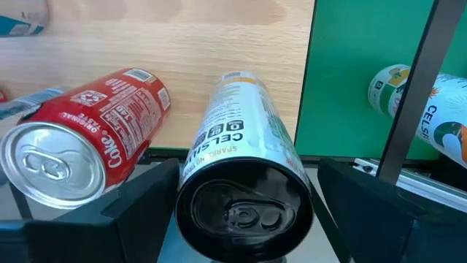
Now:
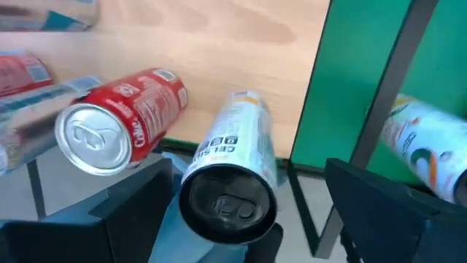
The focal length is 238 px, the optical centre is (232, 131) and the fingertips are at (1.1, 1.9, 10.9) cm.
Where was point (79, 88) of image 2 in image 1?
[34, 103]
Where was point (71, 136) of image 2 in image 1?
[24, 166]
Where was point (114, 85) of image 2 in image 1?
[72, 93]
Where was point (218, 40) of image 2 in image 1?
[196, 27]
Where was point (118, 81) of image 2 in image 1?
[79, 88]
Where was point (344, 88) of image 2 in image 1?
[344, 67]
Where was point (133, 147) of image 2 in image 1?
[108, 169]
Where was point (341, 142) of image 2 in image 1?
[346, 127]
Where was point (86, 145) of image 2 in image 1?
[45, 174]
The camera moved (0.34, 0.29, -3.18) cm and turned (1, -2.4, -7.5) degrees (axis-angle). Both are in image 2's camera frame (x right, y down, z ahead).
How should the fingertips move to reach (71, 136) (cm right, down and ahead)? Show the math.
Match in image 1: (24, 166)
Lens distortion: small
Without the rotation = (24, 166) rotated by (-1, 2.4, 7.5) degrees = (38, 143)
Parallax in x = 38 − 71 = -33 px
Pixels from centre = 38 − 232 = -194 px
Depth = (focal length × move right − pixels from centre × move ahead) / parallax = (238 × 0.34 − (-194) × (-3.18)) / (-33) = (80.92 − 616.92) / (-33) = -536 / (-33) = 16.2 cm
Right of the camera ≈ -11.1 cm
Down from the camera ≈ 0.4 cm
Offset = (right, down, depth) − fingertips = (-11.1, 0.4, 16.2) − (1.1, 1.9, 10.9) = (-12.2, -1.5, 5.3) cm
Between the fingers? no
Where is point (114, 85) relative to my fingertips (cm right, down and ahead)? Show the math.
Match in image 1: (72, 93)
Lens distortion: small
Without the rotation = (72, 93) rotated by (-1, 2.4, 7.5) degrees = (92, 79)
Parallax in x = 92 − 114 = -22 px
Pixels from centre = 92 − 232 = -140 px
Depth = (focal length × move right − pixels from centre × move ahead) / parallax = (238 × 0.34 − (-140) × (-3.18)) / (-22) = (80.92 − 445.2) / (-22) = -364.28 / (-22) = 16.6 cm
Right of the camera ≈ -8.4 cm
Down from the camera ≈ -3.3 cm
Offset = (right, down, depth) − fingertips = (-8.4, -3.3, 16.6) − (1.1, 1.9, 10.9) = (-9.5, -5.2, 5.7) cm
Between the fingers? no
